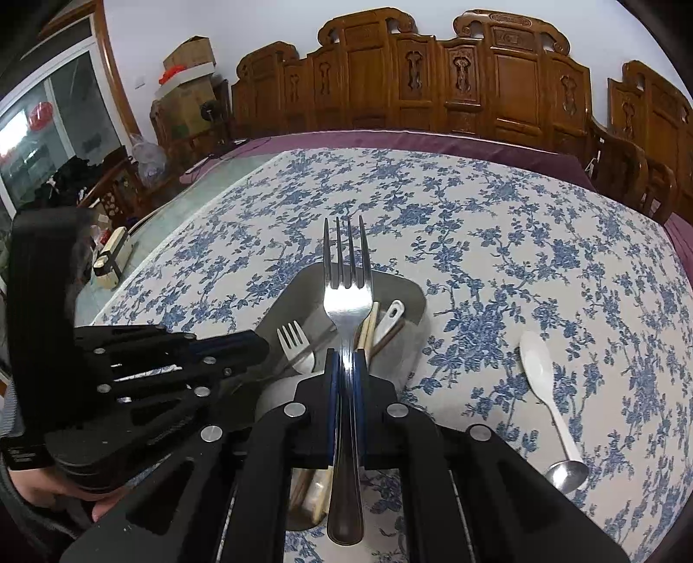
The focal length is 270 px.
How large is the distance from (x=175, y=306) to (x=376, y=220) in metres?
0.322

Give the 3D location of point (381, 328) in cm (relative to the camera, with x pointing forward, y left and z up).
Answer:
(23.9, -3.3, -3.2)

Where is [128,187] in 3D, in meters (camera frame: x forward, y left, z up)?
(1.183, 1.376, 0.668)

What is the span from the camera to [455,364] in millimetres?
214

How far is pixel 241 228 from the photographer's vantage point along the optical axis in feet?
1.419

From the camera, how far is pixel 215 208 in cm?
53.4

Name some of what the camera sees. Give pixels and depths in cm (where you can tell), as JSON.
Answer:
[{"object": "tray", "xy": [407, 299], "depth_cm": 22.8}, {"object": "steel fork", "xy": [347, 299], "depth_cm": 13.8}, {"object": "white plastic spoon", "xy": [542, 368], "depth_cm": 18.3}, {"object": "small metal spoon", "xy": [568, 474]}]

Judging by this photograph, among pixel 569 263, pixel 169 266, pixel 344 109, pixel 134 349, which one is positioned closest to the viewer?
pixel 134 349

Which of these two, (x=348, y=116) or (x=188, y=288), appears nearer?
(x=188, y=288)

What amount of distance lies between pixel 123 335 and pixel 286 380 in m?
0.135

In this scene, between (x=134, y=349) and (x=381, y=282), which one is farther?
(x=381, y=282)

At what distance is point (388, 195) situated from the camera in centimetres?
42.1

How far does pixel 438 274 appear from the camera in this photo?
284 mm

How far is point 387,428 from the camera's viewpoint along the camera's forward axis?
75 mm

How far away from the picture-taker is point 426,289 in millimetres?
275

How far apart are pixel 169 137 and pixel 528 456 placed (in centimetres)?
218.1

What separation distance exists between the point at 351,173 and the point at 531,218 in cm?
35.2

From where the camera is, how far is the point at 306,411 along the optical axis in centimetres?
7.8
